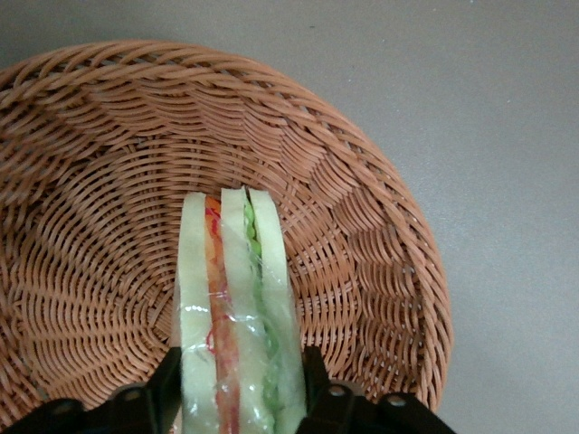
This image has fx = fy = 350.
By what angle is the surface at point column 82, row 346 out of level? 7 deg
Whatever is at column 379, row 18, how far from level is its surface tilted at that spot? 0 deg
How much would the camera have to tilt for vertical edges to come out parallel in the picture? 80 deg
